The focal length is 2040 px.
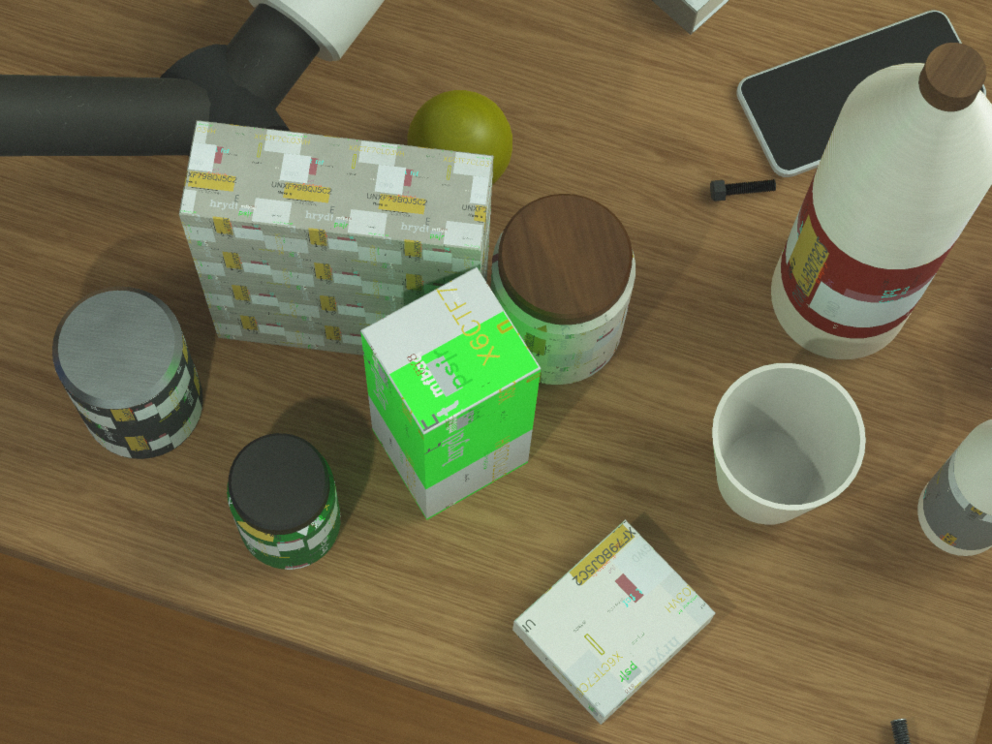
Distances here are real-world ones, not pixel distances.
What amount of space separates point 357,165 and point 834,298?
297 millimetres

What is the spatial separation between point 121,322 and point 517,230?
232 millimetres

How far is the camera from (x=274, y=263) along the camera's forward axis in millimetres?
1141

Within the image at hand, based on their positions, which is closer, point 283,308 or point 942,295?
point 283,308

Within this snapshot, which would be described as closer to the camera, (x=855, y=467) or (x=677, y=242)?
(x=855, y=467)

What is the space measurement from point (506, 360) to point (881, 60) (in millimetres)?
408

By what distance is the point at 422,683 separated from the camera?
3.976 feet

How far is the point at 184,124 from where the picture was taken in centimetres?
120.7

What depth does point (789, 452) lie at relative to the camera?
49.49 inches

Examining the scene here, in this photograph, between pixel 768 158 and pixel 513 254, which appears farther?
pixel 768 158

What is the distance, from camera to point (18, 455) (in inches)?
49.19

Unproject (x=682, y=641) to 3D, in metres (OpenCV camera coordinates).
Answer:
(0.109, 0.158, 1.193)

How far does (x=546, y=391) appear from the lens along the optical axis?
1270 millimetres

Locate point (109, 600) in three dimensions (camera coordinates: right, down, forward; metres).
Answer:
(-0.390, 0.231, 2.064)

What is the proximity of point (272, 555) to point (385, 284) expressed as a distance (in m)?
0.18

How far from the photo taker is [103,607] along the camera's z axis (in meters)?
2.06

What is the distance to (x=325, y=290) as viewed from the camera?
117.2cm
